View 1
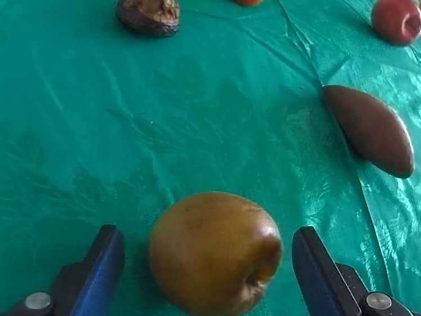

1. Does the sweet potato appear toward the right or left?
right
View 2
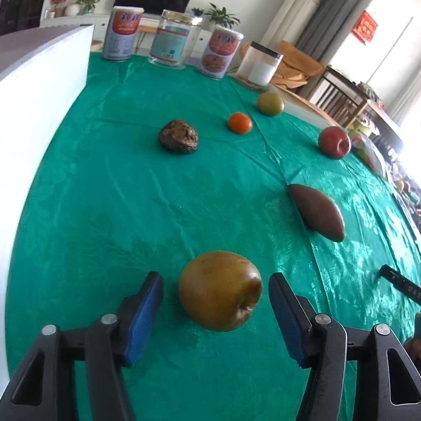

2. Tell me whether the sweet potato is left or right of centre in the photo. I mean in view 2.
right
